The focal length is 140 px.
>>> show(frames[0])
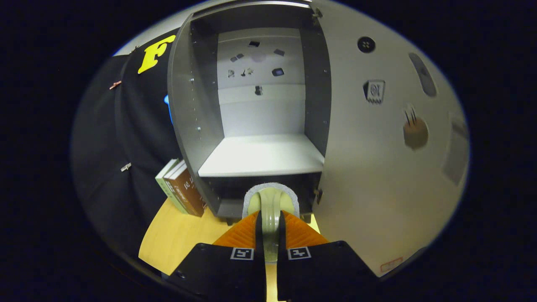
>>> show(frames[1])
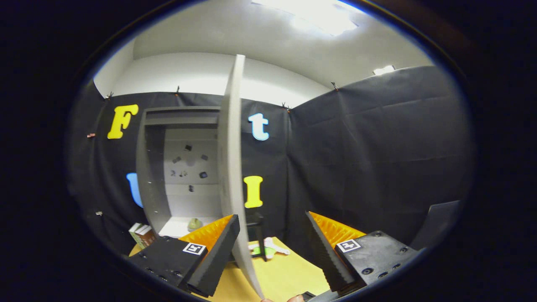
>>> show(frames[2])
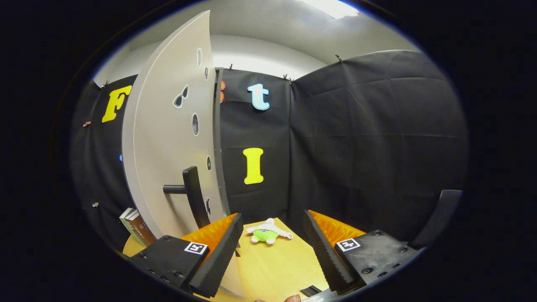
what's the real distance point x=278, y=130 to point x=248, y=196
29.8 inches.
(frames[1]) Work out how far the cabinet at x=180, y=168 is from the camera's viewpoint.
25.9 inches.
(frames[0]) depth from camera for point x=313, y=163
14.2 inches.
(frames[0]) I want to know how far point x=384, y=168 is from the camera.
5.6 inches.
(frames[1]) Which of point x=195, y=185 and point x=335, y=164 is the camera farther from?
Point x=335, y=164.
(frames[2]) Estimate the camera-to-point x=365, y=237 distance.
2.4 inches.
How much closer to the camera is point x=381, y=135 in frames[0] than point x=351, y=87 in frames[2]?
22.2 inches.
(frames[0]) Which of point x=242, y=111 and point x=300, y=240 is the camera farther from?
Point x=242, y=111.
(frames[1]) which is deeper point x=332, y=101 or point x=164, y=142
Point x=332, y=101.
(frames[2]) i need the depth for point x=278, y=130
50.8 inches.
